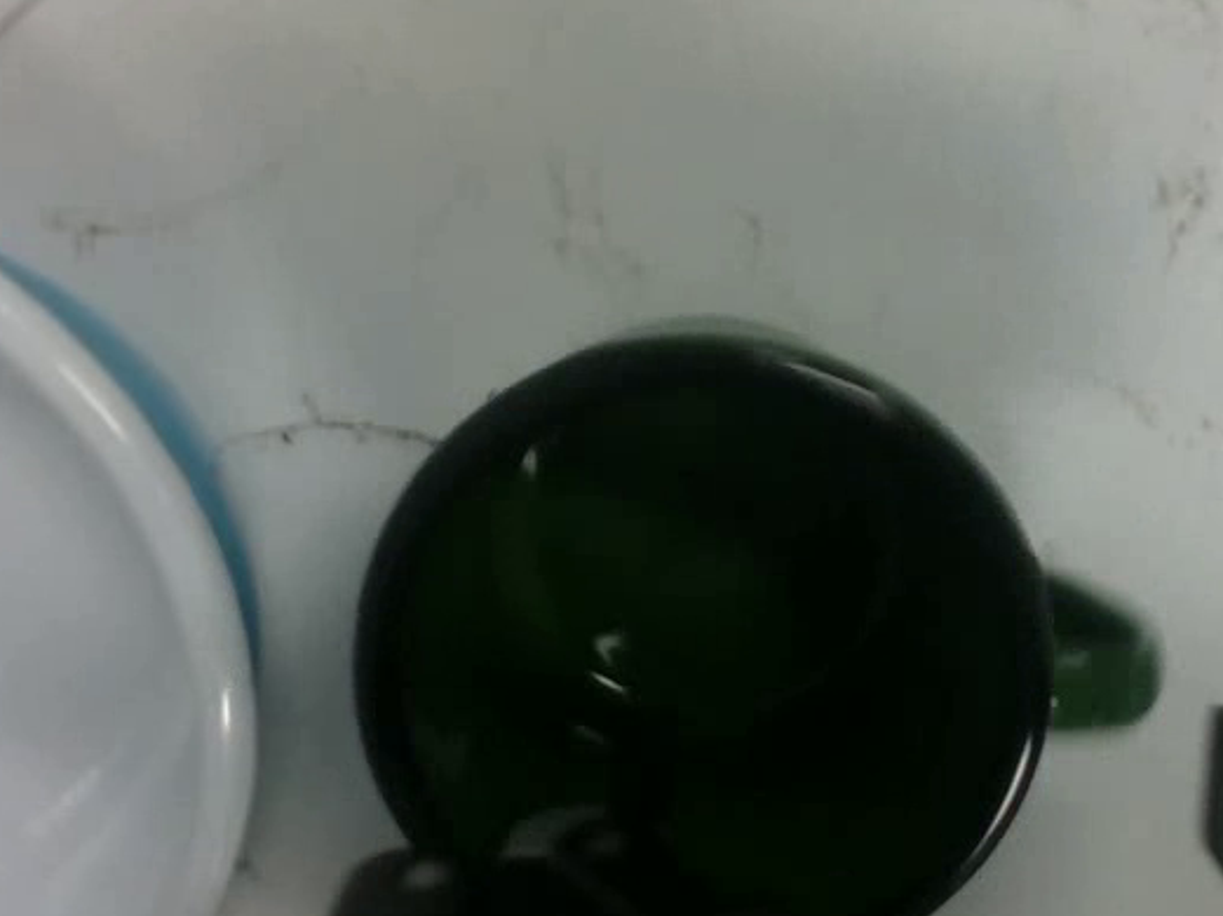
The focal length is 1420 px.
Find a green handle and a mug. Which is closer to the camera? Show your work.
Green handle: at (1102, 654), depth ≈ 27.2 cm
Mug: at (717, 621), depth ≈ 24.6 cm
Comparison: 24.6 < 27.2
Closer: mug
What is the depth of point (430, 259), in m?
0.254
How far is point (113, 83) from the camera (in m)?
0.248
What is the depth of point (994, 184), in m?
0.249
